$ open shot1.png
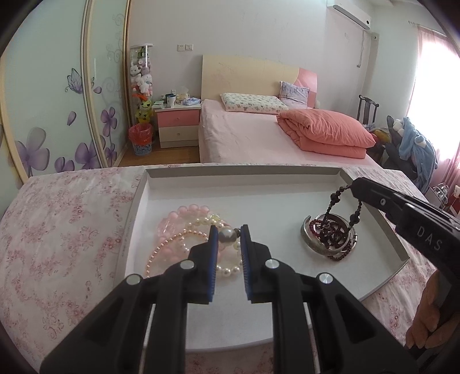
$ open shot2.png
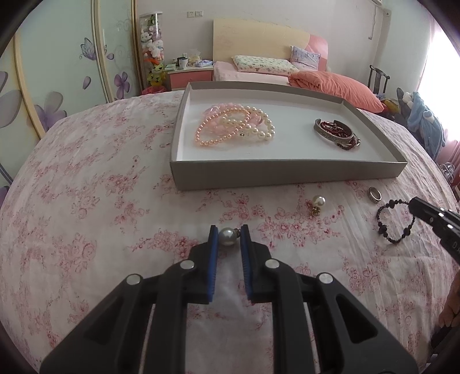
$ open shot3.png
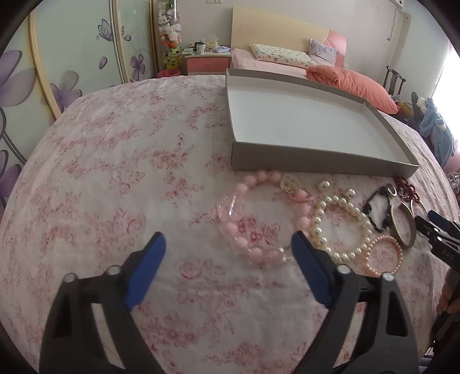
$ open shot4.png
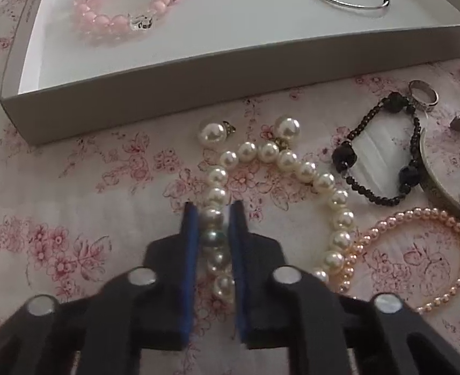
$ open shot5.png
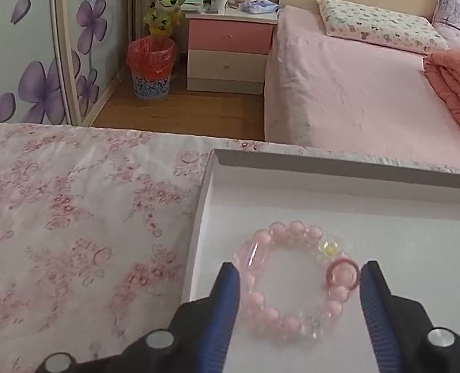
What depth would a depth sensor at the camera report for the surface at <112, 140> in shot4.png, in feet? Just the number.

0.5

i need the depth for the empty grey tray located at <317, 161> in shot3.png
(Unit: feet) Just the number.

0.5

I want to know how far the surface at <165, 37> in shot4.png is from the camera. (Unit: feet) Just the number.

0.6

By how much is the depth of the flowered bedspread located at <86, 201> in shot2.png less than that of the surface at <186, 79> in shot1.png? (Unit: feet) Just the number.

5.1

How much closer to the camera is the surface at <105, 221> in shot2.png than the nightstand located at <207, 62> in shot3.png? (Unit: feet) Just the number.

4.4

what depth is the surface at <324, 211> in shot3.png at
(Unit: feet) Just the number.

0.5

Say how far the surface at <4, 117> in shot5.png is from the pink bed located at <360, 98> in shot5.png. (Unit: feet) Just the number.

4.0

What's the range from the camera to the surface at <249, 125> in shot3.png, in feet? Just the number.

0.7

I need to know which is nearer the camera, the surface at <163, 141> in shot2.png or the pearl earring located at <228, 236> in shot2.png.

pearl earring located at <228, 236> in shot2.png

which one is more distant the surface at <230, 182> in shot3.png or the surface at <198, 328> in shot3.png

surface at <230, 182> in shot3.png

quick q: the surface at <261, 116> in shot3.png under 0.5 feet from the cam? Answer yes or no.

No

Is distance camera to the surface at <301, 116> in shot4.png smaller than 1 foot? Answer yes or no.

Yes

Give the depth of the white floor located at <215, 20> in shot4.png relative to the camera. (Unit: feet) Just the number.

0.7

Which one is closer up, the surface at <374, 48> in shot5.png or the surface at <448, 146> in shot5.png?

surface at <448, 146> in shot5.png

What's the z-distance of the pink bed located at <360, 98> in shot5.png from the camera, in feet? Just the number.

3.6

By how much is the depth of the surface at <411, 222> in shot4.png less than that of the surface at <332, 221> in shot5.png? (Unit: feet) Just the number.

0.4

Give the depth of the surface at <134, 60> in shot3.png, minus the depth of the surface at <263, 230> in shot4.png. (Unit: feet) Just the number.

3.2

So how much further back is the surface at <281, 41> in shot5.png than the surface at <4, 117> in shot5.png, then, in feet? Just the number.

1.7

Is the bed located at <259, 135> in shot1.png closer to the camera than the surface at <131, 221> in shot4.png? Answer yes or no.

No

